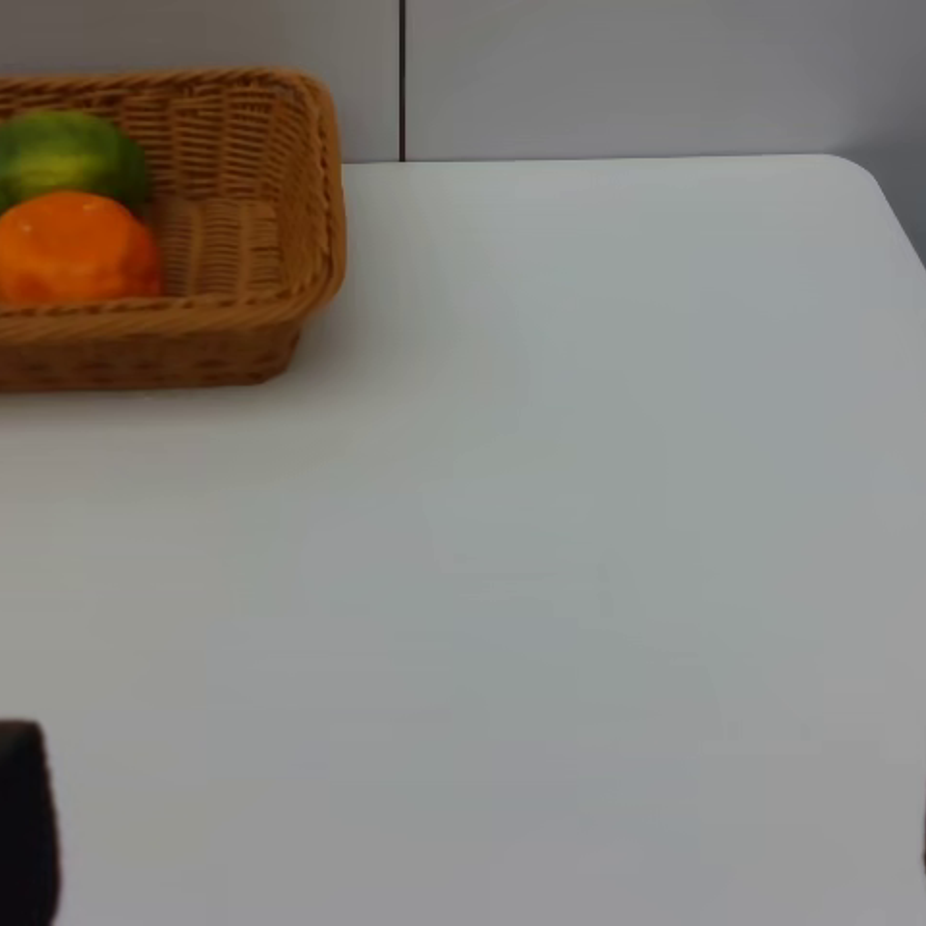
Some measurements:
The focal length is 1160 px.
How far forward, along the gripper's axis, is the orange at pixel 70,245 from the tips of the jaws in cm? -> 40.4cm
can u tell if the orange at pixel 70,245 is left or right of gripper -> left
